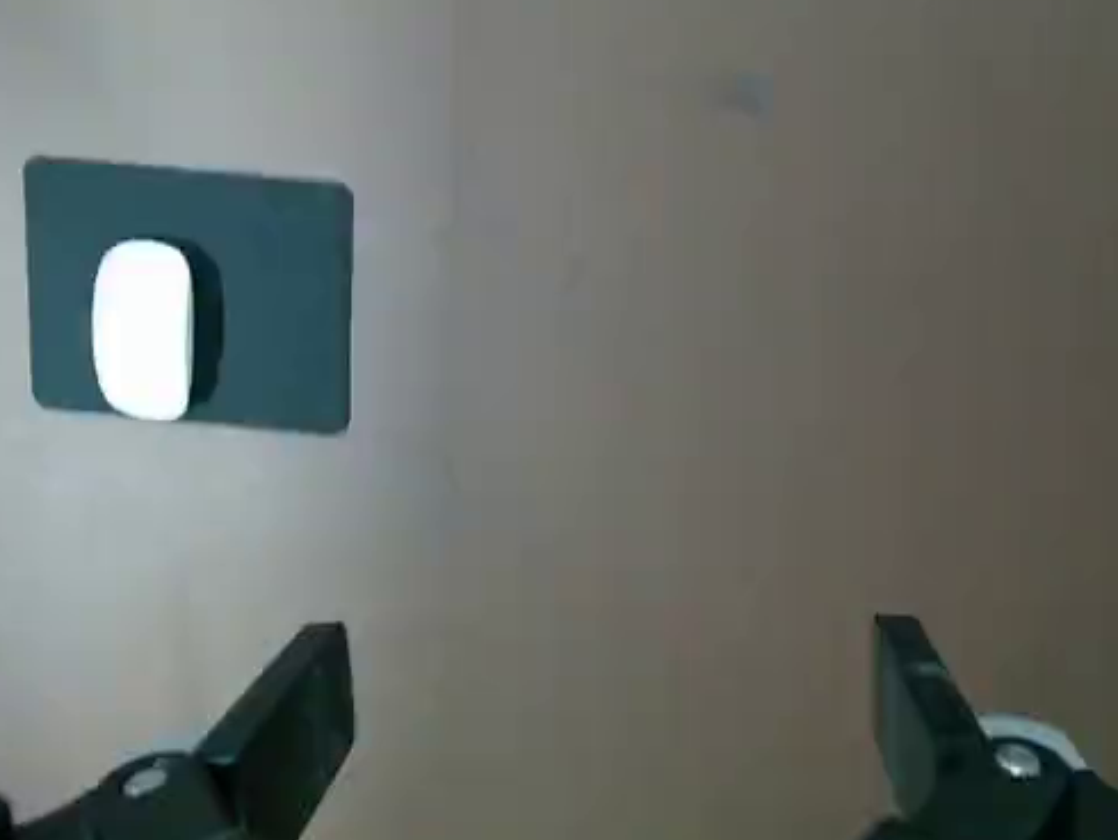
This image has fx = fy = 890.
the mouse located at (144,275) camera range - 0.542m
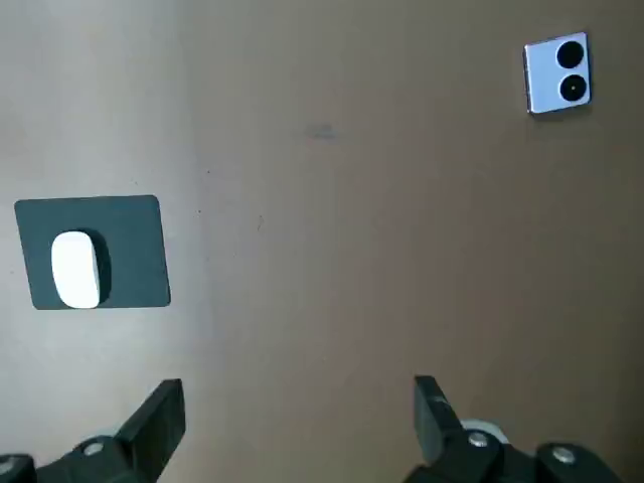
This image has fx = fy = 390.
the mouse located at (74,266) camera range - 0.545m
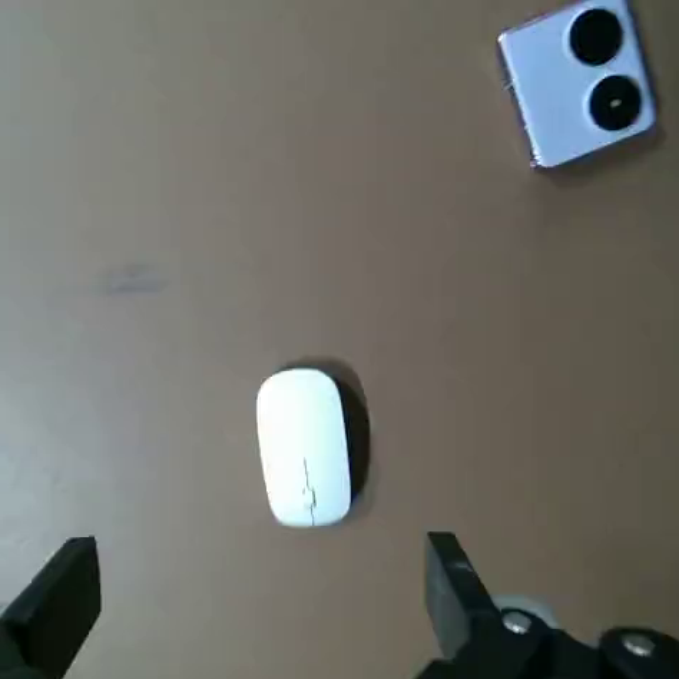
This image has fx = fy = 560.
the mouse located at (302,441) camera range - 0.369m
